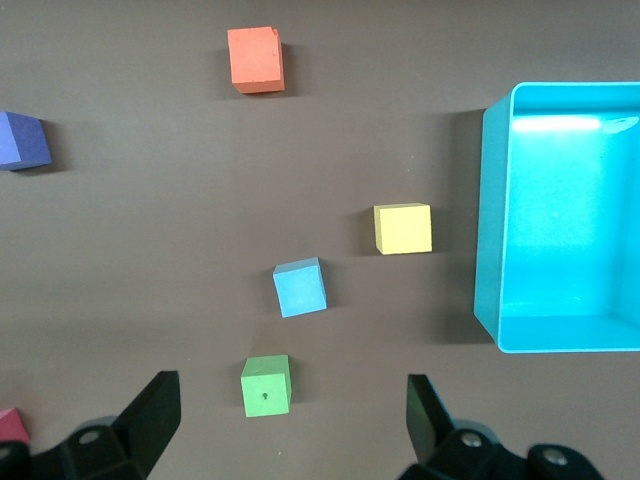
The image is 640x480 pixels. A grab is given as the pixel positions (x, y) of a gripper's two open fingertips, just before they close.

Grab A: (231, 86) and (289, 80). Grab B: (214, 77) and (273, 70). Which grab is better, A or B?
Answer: A

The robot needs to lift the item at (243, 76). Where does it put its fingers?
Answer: [[227, 66], [289, 61]]

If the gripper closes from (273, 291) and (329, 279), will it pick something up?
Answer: Yes

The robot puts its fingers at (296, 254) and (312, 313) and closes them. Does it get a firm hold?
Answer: Yes

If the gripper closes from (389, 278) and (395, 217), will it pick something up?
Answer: No

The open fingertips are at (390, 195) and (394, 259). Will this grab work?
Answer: Yes

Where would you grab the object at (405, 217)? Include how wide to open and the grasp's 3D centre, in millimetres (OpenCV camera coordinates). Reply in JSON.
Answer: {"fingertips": [[370, 230], [432, 224]], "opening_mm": 83, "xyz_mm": [106, -19, 521]}

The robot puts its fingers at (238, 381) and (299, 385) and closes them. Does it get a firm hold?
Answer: Yes

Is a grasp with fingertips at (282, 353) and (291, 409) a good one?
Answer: Yes

